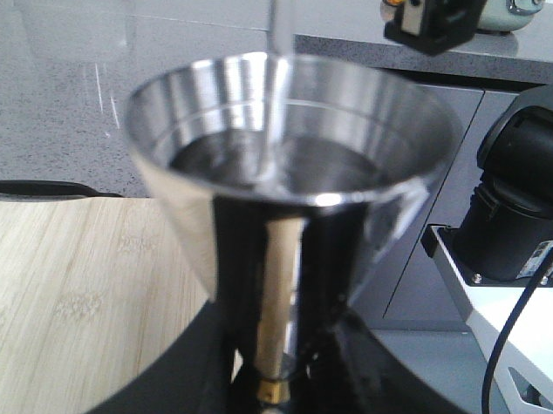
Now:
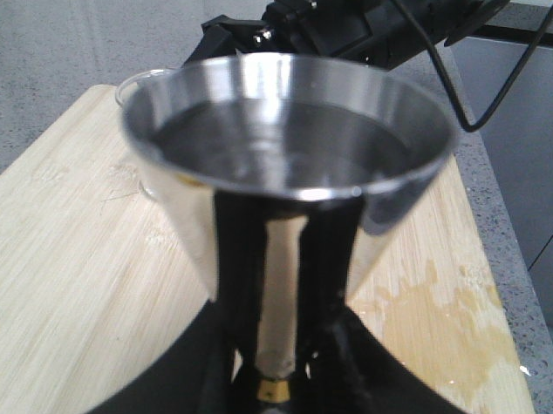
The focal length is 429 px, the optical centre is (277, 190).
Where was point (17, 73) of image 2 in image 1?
out of view
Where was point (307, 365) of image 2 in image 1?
moved
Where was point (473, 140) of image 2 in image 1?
hidden
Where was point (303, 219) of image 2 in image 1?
moved
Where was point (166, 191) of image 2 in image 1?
moved
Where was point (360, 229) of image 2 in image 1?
on the gripper
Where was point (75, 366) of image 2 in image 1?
out of view
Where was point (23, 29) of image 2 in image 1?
out of view
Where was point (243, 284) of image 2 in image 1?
on the gripper
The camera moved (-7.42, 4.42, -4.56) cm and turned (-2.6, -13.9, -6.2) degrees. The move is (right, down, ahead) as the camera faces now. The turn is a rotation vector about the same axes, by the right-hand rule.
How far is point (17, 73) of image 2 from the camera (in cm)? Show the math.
Match in image 1: out of view, so can't triangulate
Depth by eye ≈ 38.8 cm
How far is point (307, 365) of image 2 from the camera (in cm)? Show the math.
Match in image 1: it moved, so can't triangulate
Depth by eye ≈ 8.5 cm
